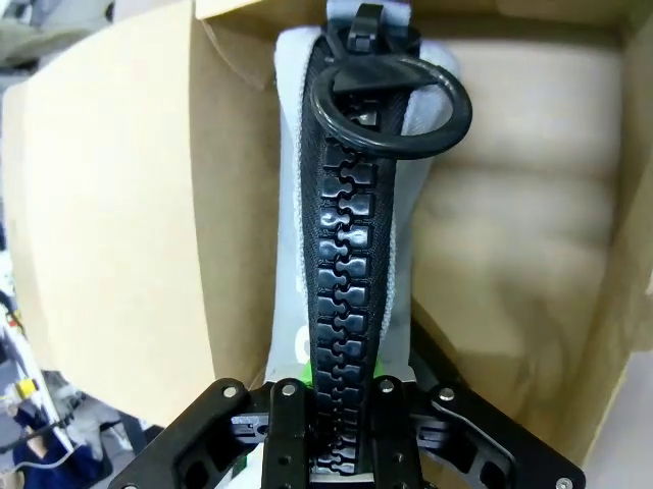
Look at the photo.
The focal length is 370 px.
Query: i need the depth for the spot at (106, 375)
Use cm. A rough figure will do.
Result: Around 21 cm.
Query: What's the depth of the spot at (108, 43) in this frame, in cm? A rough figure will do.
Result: It's roughly 15 cm from the lens.
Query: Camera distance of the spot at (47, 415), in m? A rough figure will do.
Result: About 1.38 m from the camera.
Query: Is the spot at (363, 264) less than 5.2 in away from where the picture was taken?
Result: yes
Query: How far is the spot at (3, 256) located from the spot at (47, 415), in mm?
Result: ~843 mm
